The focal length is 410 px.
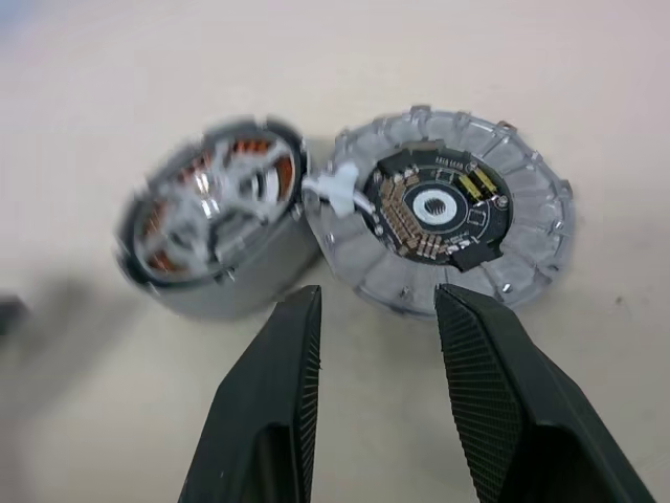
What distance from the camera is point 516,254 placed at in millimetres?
124

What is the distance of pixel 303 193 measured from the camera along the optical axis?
14.1cm

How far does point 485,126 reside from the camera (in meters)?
0.147

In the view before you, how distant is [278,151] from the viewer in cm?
15.9

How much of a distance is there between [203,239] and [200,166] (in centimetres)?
3.7

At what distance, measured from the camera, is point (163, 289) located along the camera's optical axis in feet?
0.474

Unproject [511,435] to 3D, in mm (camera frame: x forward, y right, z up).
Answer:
(61, 27, -27)

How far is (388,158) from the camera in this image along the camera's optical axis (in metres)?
0.147

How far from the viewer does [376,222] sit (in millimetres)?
136

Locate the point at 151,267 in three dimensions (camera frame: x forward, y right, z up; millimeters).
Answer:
(153, -67, -5)

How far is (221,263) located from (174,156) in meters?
0.064

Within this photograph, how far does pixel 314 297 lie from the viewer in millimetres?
91

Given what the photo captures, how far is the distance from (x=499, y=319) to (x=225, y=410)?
50 millimetres

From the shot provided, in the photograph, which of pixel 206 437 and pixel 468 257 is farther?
pixel 468 257

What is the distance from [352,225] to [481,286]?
4.3cm

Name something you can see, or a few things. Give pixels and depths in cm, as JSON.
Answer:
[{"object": "lid", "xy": [445, 215], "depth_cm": 13.6}]

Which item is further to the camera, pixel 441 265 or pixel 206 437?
pixel 441 265
